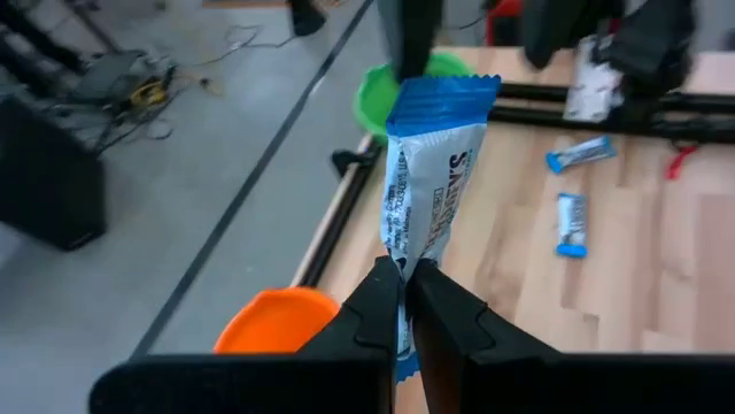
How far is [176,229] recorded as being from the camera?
6.170ft

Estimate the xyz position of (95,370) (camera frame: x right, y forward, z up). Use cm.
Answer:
(-118.4, 158.4, -69.0)

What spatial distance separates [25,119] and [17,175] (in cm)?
43.4

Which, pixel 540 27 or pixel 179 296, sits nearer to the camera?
pixel 540 27

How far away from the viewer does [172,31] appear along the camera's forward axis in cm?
299.6

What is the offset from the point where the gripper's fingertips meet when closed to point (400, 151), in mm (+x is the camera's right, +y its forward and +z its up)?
(-3, -23, 33)

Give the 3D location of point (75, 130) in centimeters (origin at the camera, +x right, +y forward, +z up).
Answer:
(-209.3, 260.4, 56.6)

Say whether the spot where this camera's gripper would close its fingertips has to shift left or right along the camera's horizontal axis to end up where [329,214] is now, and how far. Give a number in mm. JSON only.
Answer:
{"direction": "left", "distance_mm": 77}

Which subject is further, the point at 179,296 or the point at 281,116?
the point at 281,116

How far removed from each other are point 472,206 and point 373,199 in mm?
156

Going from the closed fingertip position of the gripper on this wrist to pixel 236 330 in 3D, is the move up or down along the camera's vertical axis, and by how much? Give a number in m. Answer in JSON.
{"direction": "down", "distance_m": 0.113}

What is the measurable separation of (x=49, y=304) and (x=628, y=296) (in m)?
2.426

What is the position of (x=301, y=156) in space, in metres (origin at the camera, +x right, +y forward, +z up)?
(-0.354, 1.900, 0.273)

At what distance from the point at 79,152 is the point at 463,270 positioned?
248.2cm

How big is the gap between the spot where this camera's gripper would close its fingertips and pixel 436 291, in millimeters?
27

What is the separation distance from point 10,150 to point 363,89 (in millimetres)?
1983

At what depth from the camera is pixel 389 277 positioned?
91 millimetres

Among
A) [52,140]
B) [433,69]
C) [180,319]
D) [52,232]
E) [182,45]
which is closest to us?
[433,69]

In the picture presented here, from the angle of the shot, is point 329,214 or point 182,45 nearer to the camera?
point 329,214

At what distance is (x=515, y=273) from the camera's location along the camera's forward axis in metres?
0.482

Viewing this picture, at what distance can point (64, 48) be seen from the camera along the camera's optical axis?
112.84 inches

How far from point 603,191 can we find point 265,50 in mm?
2494

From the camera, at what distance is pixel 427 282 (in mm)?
88

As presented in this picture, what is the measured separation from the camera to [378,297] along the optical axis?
0.260 feet

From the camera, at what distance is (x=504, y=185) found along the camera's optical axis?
55.2 centimetres

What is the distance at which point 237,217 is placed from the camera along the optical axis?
180.7 cm

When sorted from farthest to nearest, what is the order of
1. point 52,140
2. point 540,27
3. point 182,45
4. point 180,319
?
point 182,45, point 52,140, point 180,319, point 540,27
